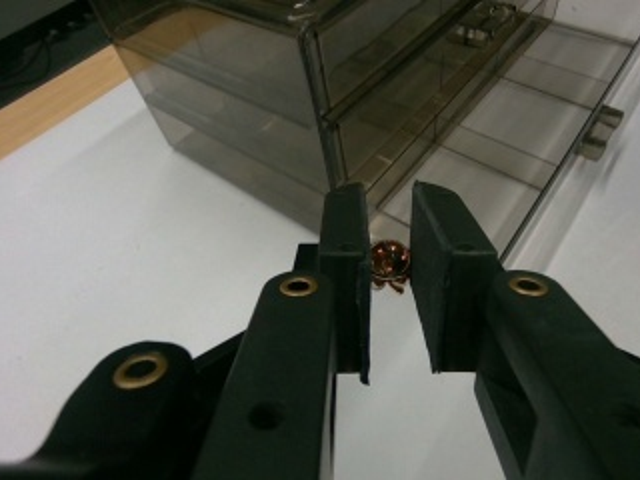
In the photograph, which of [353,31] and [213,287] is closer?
[353,31]

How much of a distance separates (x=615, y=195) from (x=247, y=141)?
0.17 meters

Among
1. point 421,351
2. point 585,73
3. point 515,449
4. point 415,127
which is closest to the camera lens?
point 515,449

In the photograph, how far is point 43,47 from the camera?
1900 millimetres

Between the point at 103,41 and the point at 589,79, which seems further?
the point at 103,41

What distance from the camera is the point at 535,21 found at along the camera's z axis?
26.6cm

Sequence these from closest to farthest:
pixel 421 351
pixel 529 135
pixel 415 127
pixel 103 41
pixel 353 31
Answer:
pixel 353 31 < pixel 421 351 < pixel 415 127 < pixel 529 135 < pixel 103 41

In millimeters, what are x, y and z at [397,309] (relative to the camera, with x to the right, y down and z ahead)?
(32, 29, 180)

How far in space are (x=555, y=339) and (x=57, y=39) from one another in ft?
7.76

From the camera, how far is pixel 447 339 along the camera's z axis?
8.3cm

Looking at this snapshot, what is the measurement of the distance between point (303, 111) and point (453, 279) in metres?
0.09

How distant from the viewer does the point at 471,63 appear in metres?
0.22

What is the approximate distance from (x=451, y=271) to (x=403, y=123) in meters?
0.13

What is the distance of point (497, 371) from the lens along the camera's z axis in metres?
0.07

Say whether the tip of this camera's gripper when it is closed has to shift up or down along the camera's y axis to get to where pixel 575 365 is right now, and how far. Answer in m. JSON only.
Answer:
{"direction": "down", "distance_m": 0.021}

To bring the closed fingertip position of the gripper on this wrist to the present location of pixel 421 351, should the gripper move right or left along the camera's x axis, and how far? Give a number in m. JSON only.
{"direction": "right", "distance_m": 0.025}

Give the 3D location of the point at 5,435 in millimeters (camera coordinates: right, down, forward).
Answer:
(-121, 75, 177)

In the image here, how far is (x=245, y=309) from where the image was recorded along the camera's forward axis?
0.632 feet

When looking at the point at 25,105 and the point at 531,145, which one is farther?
the point at 25,105

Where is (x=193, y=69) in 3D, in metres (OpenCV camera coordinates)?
(-0.050, -0.069, 0.179)

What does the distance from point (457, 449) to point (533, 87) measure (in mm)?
208

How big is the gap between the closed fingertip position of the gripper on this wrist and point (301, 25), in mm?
63

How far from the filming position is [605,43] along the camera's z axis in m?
0.26

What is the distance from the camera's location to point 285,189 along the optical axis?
7.81 inches

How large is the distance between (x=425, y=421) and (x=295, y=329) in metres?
0.11

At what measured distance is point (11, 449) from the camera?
17.3 centimetres

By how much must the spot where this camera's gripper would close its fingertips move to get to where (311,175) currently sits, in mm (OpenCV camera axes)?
(-17, -21, 66)
